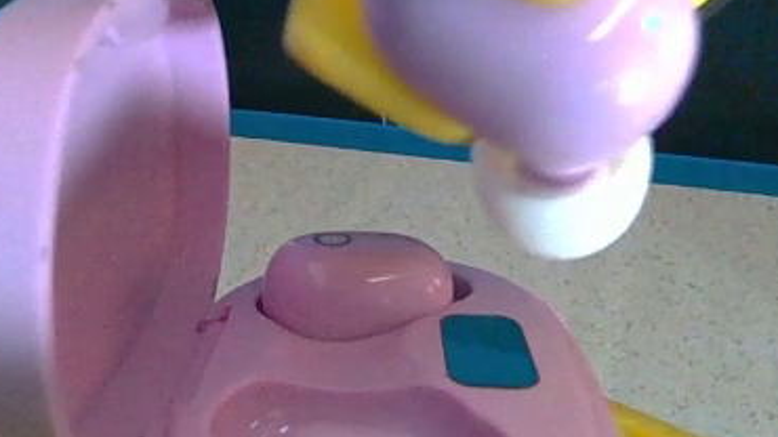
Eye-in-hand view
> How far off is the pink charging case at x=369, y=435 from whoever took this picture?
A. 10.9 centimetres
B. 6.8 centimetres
B
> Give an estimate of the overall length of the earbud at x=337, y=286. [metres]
0.019 metres
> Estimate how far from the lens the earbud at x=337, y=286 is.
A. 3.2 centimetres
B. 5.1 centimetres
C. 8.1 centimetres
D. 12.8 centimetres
C
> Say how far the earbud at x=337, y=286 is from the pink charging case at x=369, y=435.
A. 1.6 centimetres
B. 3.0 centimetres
A
